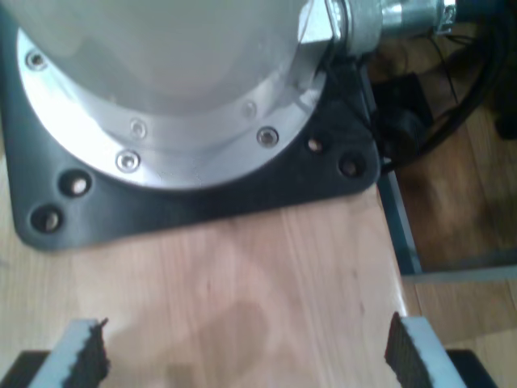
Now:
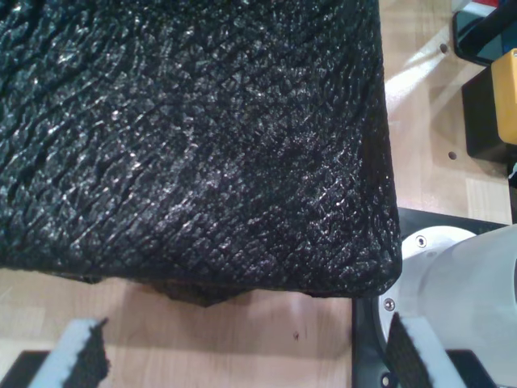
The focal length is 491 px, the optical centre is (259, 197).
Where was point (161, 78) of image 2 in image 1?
out of view
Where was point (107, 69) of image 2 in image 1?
out of view
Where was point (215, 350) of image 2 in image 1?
out of view
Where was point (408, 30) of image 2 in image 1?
out of view
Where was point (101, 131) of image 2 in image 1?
out of view
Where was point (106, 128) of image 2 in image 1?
out of view
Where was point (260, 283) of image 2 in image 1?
out of view
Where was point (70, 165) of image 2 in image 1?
out of view
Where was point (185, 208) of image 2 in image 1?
out of view
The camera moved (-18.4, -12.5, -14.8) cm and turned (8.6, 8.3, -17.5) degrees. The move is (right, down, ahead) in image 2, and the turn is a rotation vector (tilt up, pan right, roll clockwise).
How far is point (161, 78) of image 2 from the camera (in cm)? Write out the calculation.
In image 1: out of view, so can't triangulate
Depth ≈ 23.7 cm
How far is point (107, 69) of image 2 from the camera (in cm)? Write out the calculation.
In image 1: out of view, so can't triangulate
Depth ≈ 22.9 cm
